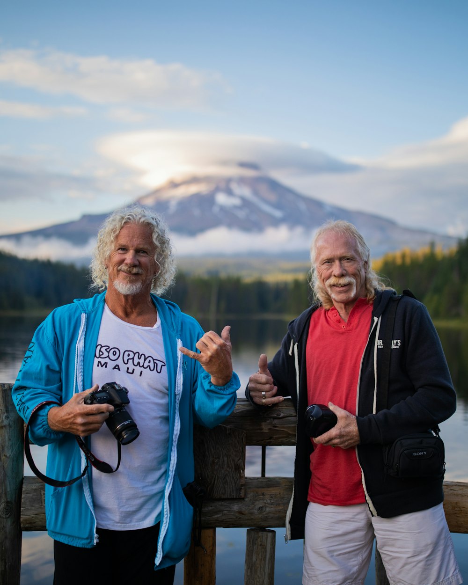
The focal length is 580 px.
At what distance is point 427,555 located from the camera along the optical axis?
9.91ft

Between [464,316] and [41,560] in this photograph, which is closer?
[41,560]

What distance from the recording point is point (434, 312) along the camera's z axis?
7462cm

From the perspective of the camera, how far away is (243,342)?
4753 cm

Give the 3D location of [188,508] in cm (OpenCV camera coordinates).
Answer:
(-24, 115, 311)

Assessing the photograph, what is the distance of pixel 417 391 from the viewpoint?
3.06m

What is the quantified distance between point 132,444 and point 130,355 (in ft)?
1.51

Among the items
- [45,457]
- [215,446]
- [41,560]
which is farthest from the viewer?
[45,457]

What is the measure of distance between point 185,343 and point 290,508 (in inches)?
44.8

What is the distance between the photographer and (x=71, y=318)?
309 centimetres

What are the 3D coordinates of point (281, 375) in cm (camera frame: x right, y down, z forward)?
(29, 50, 355)

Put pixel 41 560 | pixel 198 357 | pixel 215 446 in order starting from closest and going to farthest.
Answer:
pixel 198 357
pixel 215 446
pixel 41 560

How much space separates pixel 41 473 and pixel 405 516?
186 cm

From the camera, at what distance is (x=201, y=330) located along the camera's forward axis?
130 inches

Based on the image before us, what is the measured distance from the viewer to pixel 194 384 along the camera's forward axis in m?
3.23

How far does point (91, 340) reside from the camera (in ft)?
10.1

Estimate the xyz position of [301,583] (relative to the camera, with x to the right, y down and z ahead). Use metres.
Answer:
(0.75, 3.23, 6.47)

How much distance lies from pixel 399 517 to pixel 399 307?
111 centimetres

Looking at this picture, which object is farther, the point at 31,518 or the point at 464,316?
the point at 464,316

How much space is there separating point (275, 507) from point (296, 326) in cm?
113

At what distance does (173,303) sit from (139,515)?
3.85ft

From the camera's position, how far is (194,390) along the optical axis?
10.6 ft
